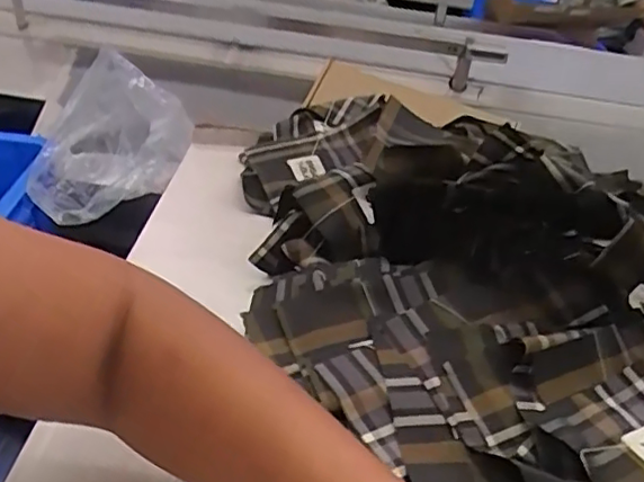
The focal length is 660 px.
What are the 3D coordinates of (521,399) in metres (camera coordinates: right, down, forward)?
(0.130, 0.103, 0.431)

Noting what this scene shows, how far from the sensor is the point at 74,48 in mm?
1087

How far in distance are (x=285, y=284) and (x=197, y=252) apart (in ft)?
0.49

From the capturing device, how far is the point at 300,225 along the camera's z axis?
21.65 inches

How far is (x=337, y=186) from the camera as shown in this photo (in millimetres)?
560

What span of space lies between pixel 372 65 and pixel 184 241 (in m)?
0.79

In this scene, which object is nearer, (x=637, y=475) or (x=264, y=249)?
(x=637, y=475)

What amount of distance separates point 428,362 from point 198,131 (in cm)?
47.4

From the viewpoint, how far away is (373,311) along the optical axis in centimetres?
46.8

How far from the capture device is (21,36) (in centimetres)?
117.1

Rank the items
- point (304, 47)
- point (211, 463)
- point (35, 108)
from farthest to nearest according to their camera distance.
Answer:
point (304, 47), point (35, 108), point (211, 463)

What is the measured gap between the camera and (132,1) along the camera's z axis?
166.1 centimetres

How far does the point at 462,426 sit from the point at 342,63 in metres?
1.02

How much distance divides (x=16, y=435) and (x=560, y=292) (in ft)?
1.82

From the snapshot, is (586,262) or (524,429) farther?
(586,262)

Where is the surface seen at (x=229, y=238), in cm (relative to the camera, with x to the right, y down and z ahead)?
(-8.8, -0.3, 62.6)

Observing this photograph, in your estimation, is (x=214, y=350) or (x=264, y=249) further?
(x=264, y=249)

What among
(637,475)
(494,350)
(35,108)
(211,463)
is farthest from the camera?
(35,108)

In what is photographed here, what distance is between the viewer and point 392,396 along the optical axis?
1.367 ft

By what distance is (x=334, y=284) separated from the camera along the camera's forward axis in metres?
0.47

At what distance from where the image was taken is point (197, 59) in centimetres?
139.9

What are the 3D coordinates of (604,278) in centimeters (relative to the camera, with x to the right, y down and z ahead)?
(20.7, 2.8, 48.6)

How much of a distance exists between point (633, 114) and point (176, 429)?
148.9cm
